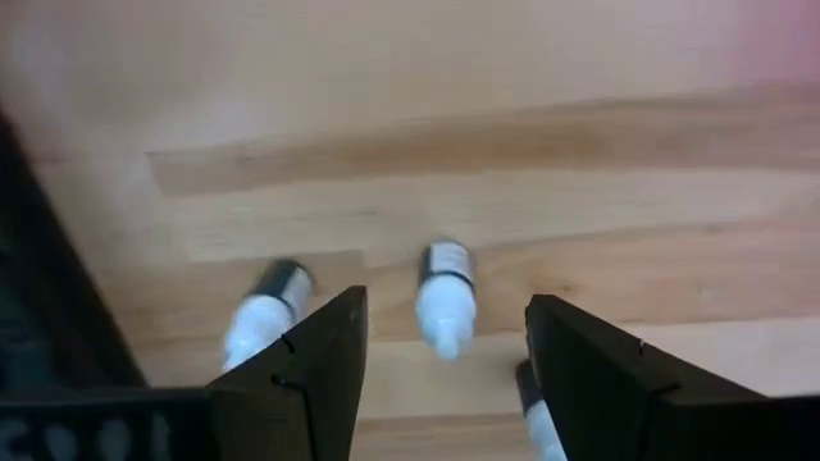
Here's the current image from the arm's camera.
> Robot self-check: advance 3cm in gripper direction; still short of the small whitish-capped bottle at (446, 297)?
nope
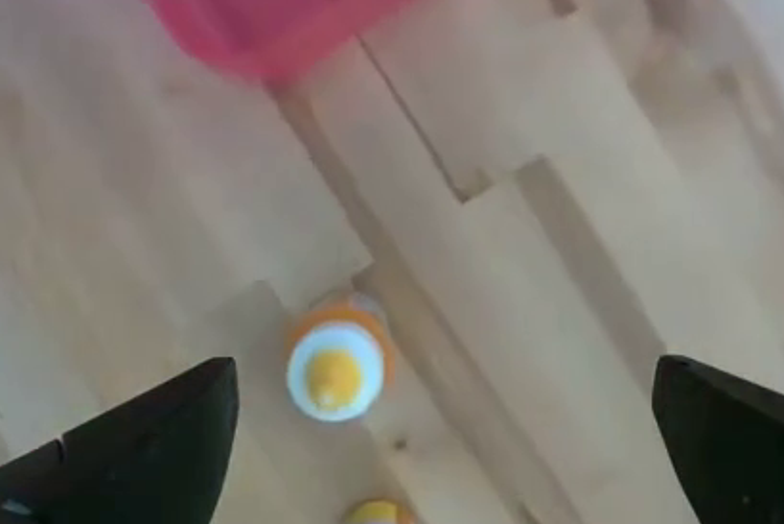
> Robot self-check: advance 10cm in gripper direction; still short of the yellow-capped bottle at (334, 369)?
nope
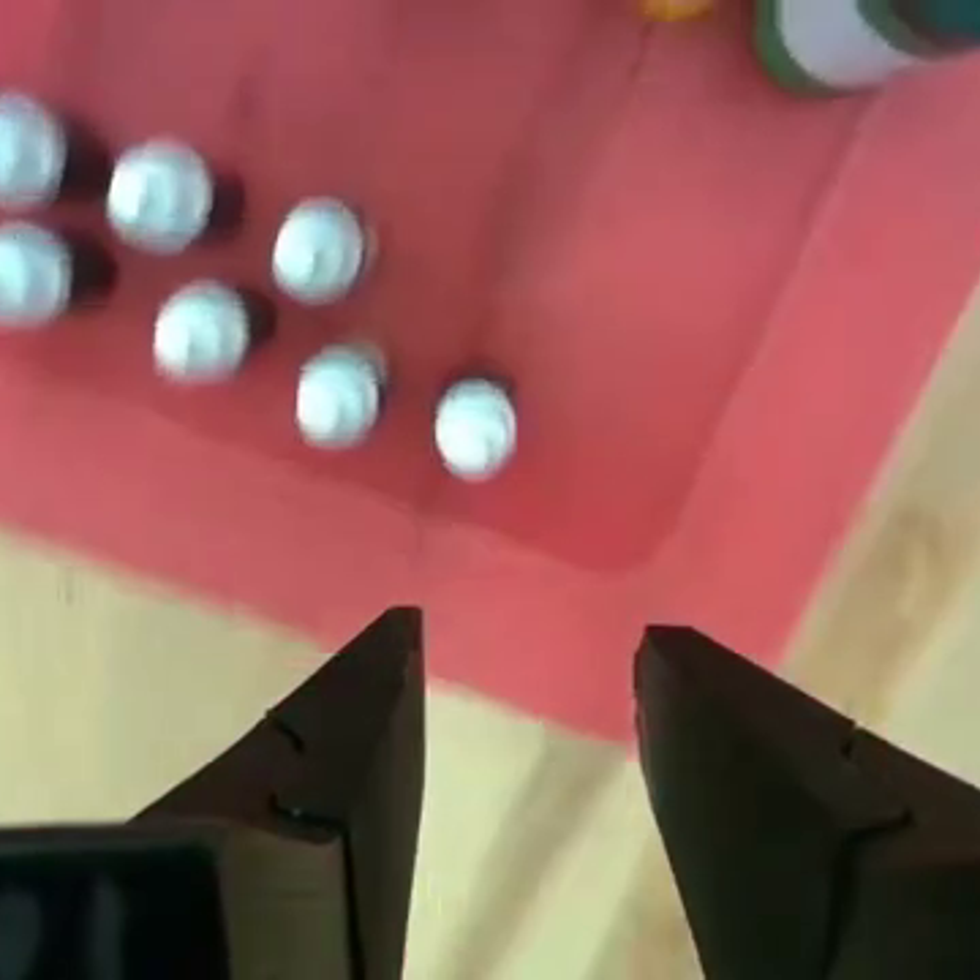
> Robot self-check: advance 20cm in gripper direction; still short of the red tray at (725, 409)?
nope
